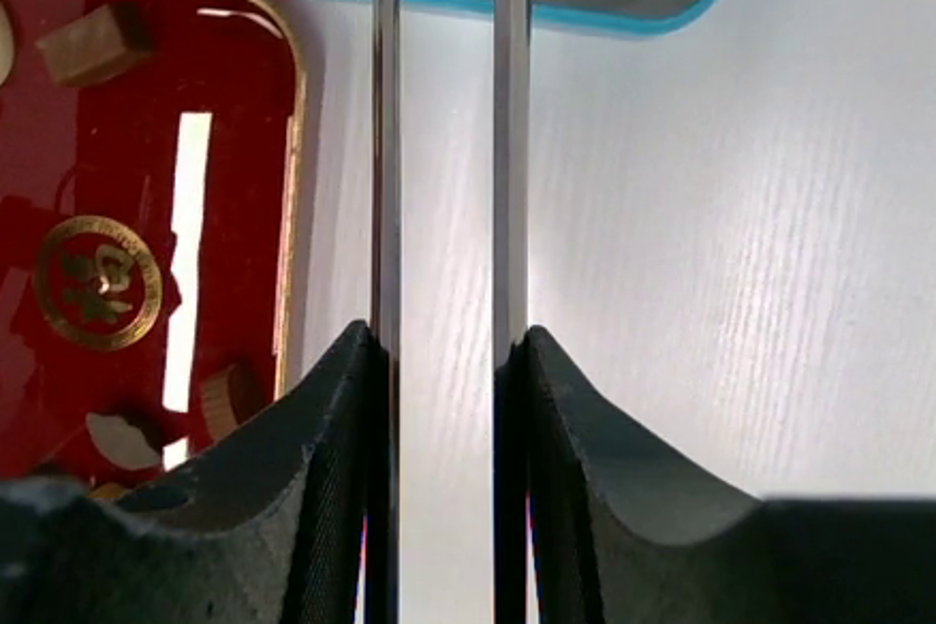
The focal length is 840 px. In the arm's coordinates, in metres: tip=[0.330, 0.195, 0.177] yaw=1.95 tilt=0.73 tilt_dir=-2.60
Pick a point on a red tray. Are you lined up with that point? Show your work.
Red tray: pixel (65, 189)
Where the gripper would land if lowered straight down: (520, 220)
Gap right in the picture ≈ -0.177 m
Gap up in the picture ≈ 0.009 m
Picture right, in the arm's axes = (cos(yaw), sin(yaw)) = (cos(1.95), sin(1.95)) = (-0.370, 0.929)
Picture up, in the arm's axes = (-sin(yaw), cos(yaw)) = (-0.929, -0.370)
Move = gap right × picture right + gap up × picture up = -0.177 × (-0.370, 0.929) + 0.009 × (-0.929, -0.370) = (0.057, -0.168) m
New position = tip + move = (0.330, 0.195) + (0.057, -0.168) = (0.387, 0.027) m
Distance to move = √(0.057² + (-0.168)²) = 0.177 m
Lined up (within 0.02 m)? 0.177 ≥ 0.02, so no
